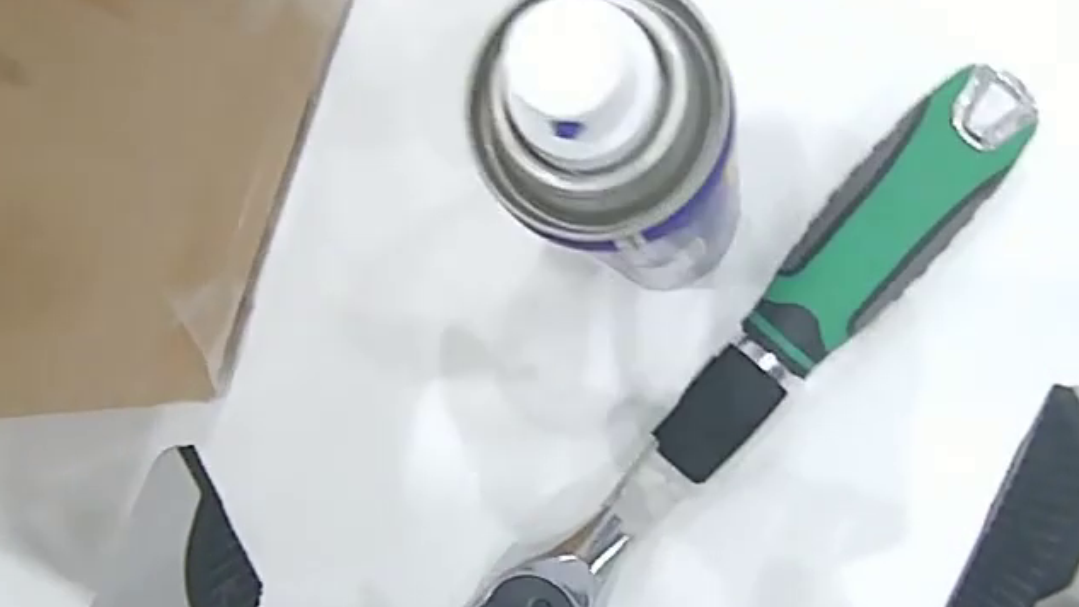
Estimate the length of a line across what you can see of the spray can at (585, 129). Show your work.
True size ≈ 4.2 cm
Edges: (470, 135), (734, 123)
Size in pixels = √((734 − 470)² + (135 − 123)²) = 264 px
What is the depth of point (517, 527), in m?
0.23
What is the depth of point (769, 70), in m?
0.22
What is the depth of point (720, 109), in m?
0.13
